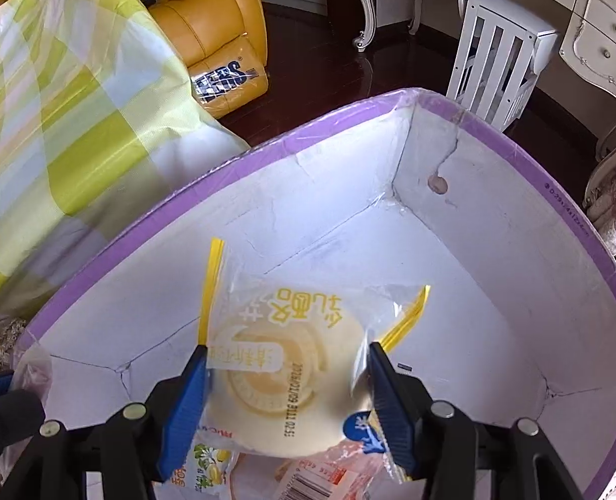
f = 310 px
[INFO] farthest of the purple-rimmed box at x=482, y=265 and the round cake packet at x=286, y=370: purple-rimmed box
[INFO] farthest of the spot at pixel x=112, y=125 and the spot at pixel x=411, y=132: spot at pixel x=411, y=132
[INFO] farthest of the spot at pixel x=288, y=399 and the spot at pixel x=270, y=174: spot at pixel x=270, y=174
